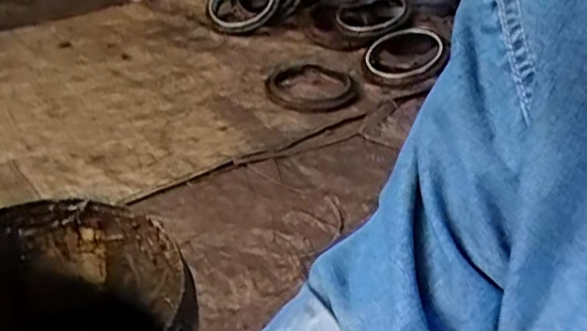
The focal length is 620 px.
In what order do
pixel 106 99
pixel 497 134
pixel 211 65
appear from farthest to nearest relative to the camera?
pixel 211 65 → pixel 106 99 → pixel 497 134

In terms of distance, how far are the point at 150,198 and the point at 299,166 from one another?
309 millimetres

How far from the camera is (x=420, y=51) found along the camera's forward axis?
65.44 inches

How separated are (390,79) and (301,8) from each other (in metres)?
0.566

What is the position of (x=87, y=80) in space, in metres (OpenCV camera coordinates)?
(-0.396, -0.163, 1.197)

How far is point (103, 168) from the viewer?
43.05 inches

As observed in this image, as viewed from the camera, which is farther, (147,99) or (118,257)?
(147,99)

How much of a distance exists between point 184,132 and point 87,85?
20.4cm

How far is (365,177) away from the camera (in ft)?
4.108

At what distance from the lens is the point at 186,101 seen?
4.249 feet

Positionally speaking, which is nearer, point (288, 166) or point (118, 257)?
point (118, 257)

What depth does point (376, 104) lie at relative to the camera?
1.475 meters

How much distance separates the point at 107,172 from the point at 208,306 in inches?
12.40

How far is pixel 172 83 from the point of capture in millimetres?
1320

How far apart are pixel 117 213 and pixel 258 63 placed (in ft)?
3.211

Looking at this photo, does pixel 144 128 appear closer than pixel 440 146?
No

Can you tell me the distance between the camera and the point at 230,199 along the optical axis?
1.109 metres

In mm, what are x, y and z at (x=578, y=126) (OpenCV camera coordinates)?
(101, -14, 222)

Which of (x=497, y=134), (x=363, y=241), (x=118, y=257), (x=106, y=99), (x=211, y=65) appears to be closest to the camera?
(x=497, y=134)

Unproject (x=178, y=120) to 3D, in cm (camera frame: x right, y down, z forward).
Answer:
(-23.1, -9.0, 125.1)

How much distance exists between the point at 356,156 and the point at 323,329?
1.013m

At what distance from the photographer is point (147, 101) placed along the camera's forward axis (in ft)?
4.077

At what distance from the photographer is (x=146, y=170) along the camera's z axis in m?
1.115
